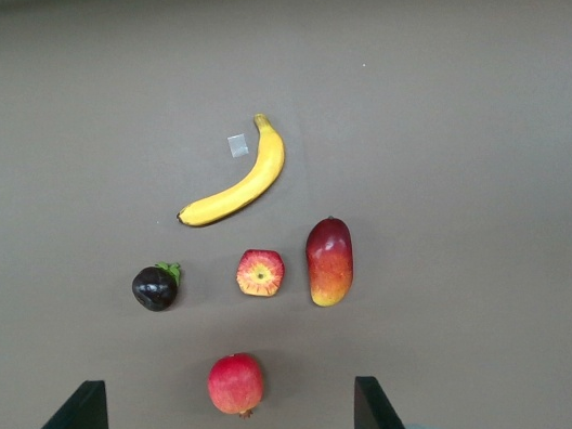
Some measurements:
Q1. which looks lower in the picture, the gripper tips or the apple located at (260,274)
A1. The gripper tips.

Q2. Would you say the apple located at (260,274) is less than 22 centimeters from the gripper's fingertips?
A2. Nope.

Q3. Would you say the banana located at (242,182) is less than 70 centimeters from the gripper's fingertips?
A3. Yep.

